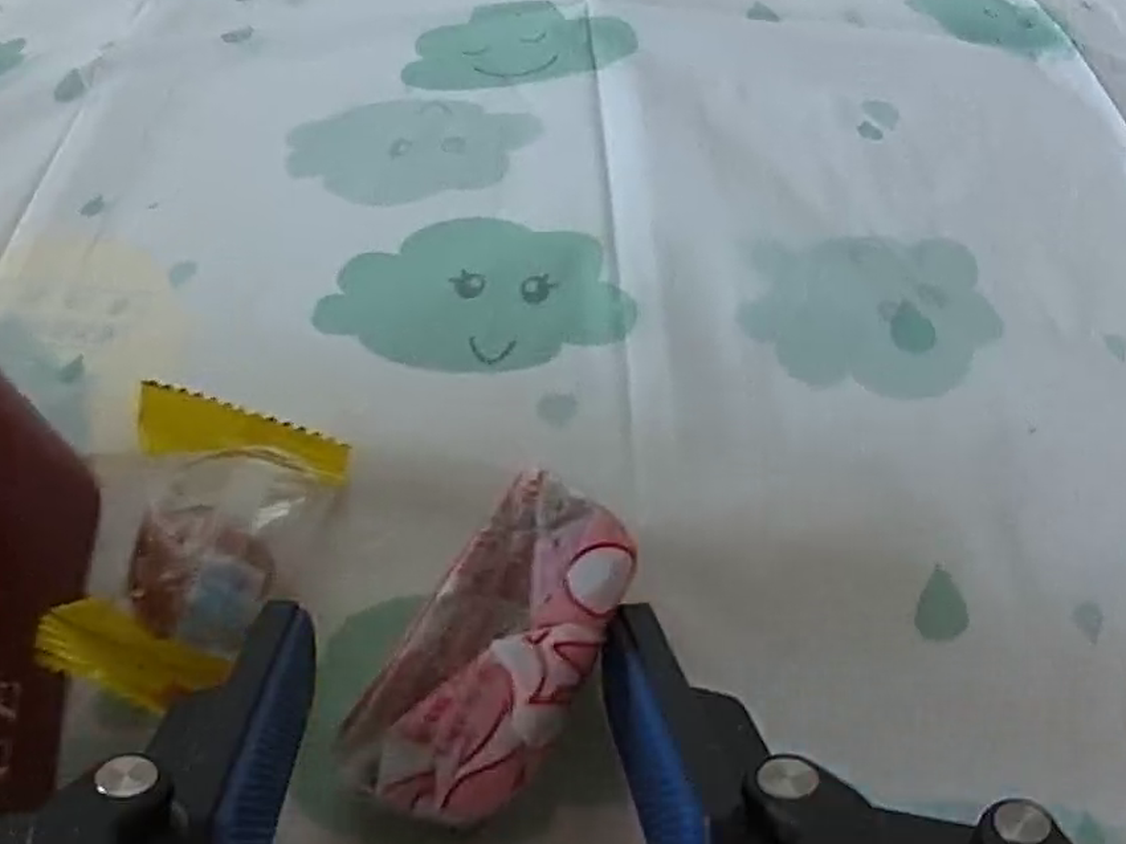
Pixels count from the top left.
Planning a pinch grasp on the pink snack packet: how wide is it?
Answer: 2.4 centimeters
